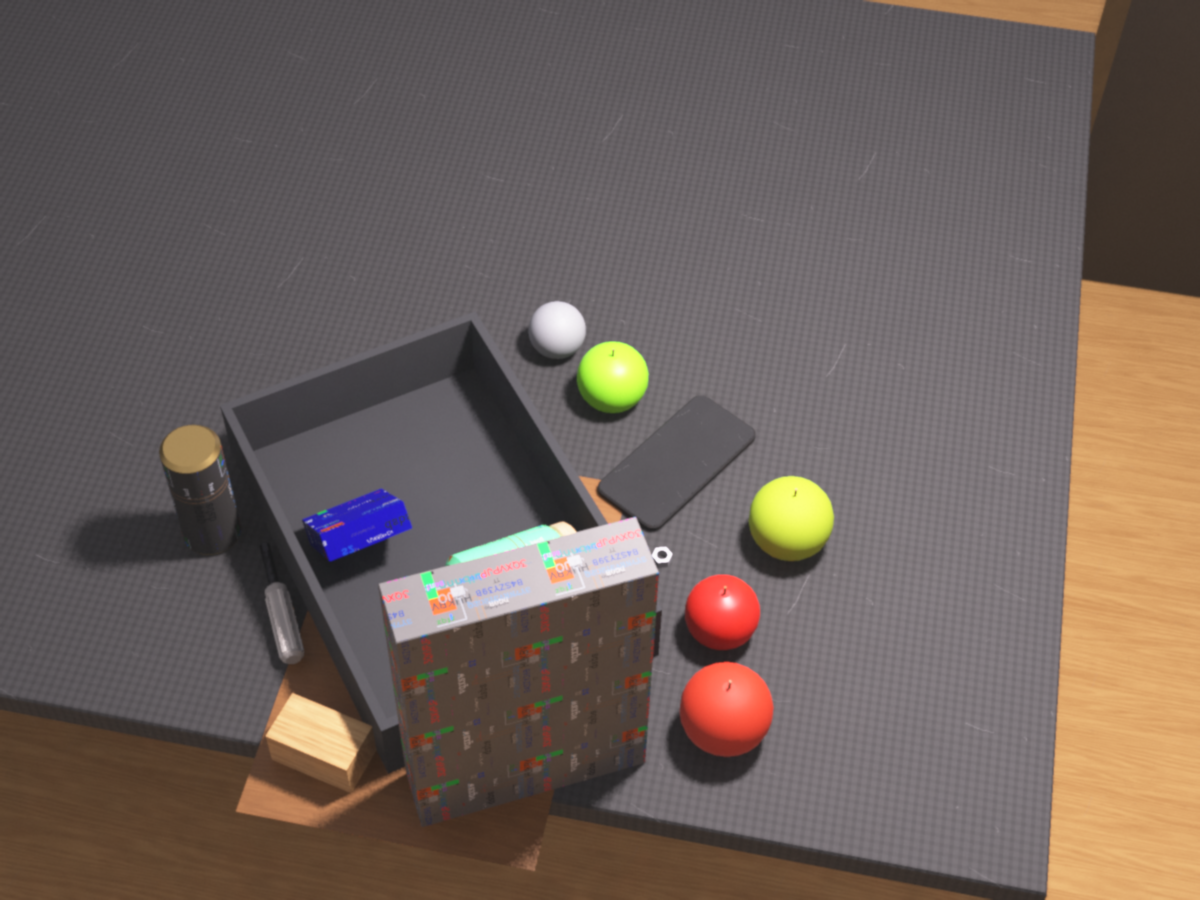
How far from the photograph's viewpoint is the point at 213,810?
7.187ft

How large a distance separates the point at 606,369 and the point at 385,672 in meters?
0.362

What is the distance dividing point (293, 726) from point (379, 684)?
0.098 metres

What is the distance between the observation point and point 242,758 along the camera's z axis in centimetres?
223.3

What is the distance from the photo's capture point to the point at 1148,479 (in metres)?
2.510

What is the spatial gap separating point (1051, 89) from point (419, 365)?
0.824 metres

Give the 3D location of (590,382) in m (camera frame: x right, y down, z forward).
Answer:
(-0.009, -0.065, 1.754)

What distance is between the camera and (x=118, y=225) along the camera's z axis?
1.938 meters

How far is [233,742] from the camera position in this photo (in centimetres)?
157.5

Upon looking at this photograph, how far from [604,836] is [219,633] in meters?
0.707

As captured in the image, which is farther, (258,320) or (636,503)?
(258,320)

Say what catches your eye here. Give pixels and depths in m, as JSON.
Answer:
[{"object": "block", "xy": [321, 743], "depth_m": 1.523}, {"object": "nut", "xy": [662, 552], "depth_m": 1.690}]

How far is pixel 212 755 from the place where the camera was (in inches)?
87.99

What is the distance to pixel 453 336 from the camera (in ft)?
5.807

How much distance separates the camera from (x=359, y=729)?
1.532 meters

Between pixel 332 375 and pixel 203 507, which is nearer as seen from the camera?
pixel 203 507

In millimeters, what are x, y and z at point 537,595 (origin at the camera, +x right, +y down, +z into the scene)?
(-45, 104, 1316)
